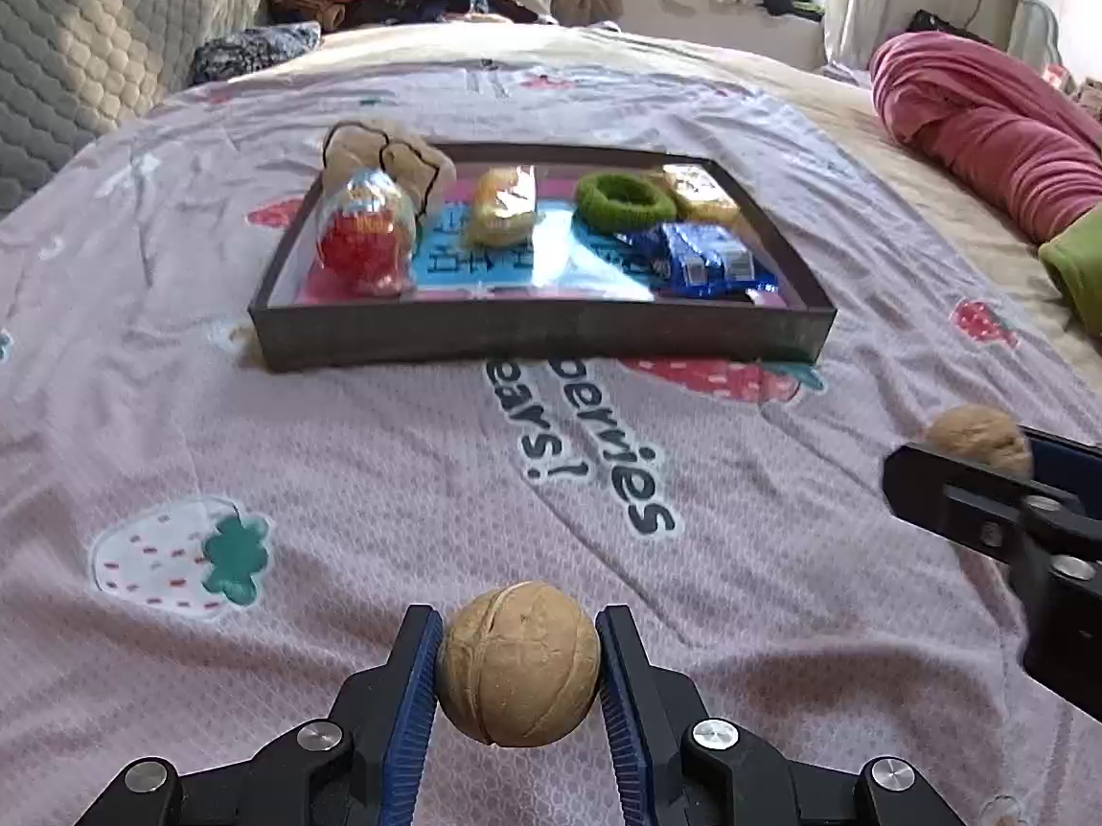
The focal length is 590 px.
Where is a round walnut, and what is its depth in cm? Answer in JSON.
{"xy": [516, 665], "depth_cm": 10.1}
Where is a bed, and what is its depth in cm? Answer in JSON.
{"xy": [169, 426], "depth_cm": 23.4}
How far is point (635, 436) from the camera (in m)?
0.247
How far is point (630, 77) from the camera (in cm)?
73.6
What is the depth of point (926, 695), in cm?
15.6
